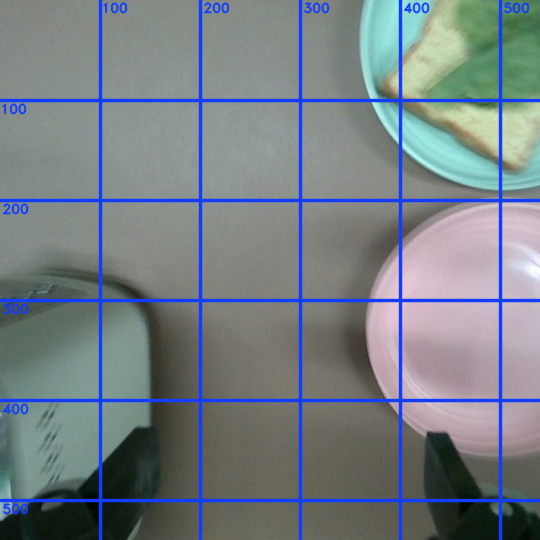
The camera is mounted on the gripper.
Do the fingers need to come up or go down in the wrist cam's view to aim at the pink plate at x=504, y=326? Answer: up
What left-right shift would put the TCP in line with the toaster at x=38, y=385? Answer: left 5.7 inches
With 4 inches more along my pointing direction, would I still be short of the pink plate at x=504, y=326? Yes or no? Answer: yes
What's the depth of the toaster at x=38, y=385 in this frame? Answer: 9.6 inches
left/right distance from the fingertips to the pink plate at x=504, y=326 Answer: right 6.2 inches
